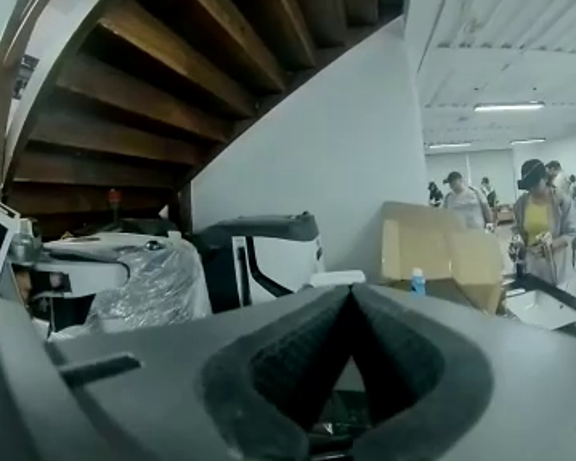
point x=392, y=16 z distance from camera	112 cm
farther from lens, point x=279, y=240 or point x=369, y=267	point x=369, y=267
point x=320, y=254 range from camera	139 cm
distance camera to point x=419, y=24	106 cm
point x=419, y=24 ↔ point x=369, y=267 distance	174 cm
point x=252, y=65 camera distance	110 cm
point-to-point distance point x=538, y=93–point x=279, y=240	420 cm
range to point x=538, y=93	193 cm
